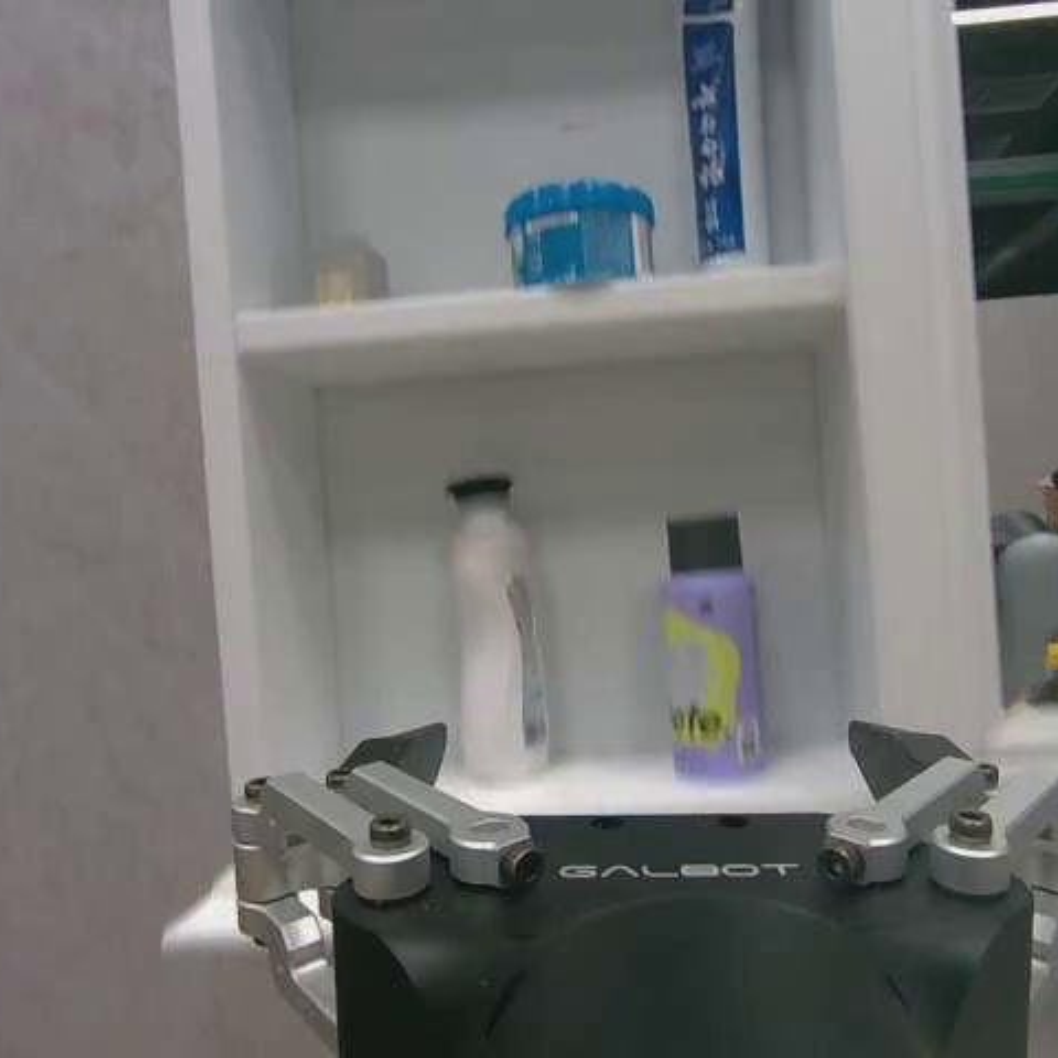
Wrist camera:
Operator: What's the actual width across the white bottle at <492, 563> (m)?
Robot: I'd put it at 0.038 meters.
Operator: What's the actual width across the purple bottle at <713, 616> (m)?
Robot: I'd put it at 0.043 meters.
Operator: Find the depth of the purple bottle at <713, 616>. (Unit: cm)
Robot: The depth is 40.6 centimeters.
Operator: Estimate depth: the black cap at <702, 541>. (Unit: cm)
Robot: Its depth is about 41.0 centimeters.
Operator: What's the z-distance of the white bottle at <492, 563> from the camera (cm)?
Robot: Maybe 42.9 centimeters.
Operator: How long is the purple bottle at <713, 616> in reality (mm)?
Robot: It comes to about 122 millimeters.
